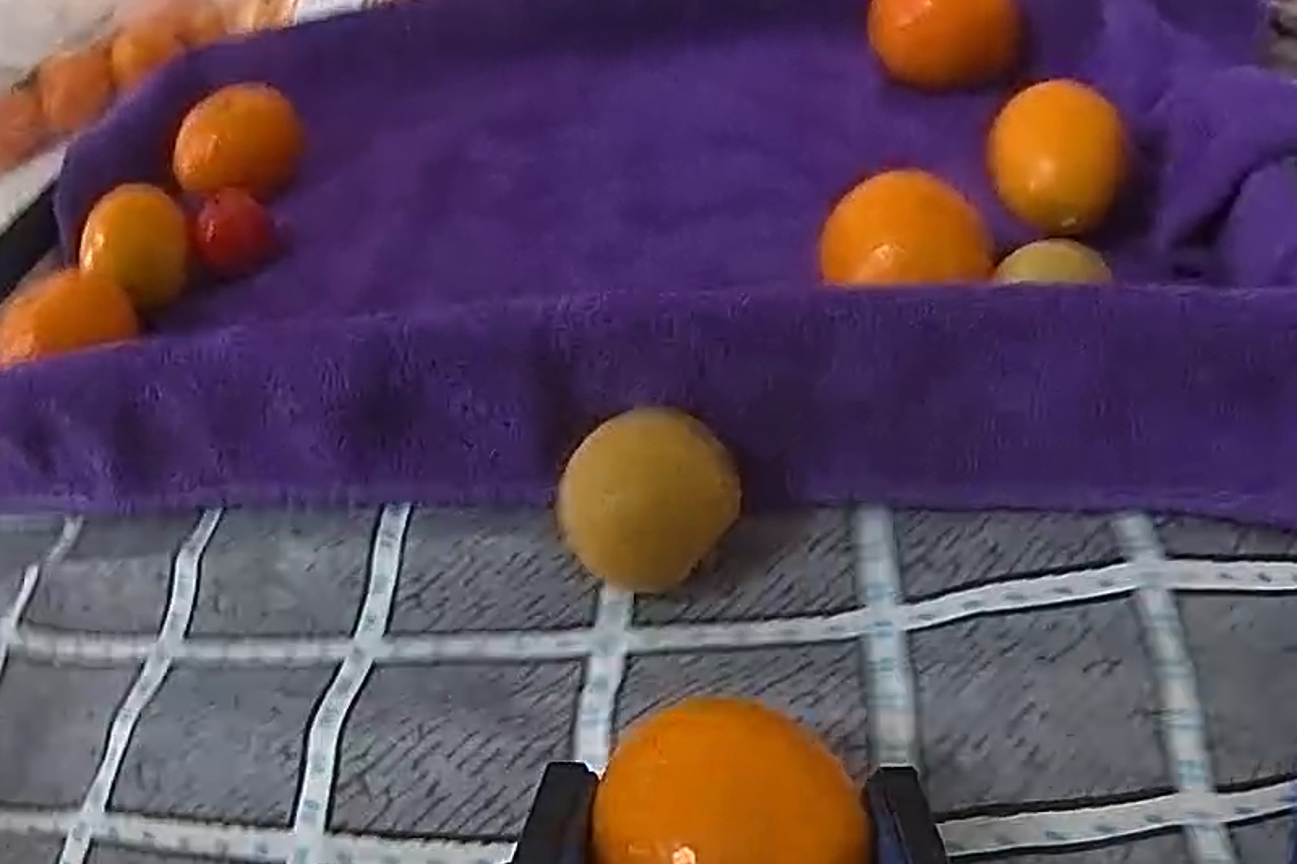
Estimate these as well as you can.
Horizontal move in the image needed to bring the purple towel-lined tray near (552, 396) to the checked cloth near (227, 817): left.
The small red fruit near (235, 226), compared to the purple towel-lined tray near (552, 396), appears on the left side in the image.
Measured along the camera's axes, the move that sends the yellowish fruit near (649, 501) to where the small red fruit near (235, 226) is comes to 11.7 centimetres left, 7.7 centimetres up and 8.2 centimetres forward.
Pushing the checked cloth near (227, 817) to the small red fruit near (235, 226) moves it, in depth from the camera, farther
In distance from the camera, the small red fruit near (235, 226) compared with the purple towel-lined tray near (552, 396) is farther.
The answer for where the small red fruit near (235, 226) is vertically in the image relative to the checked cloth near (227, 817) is up.
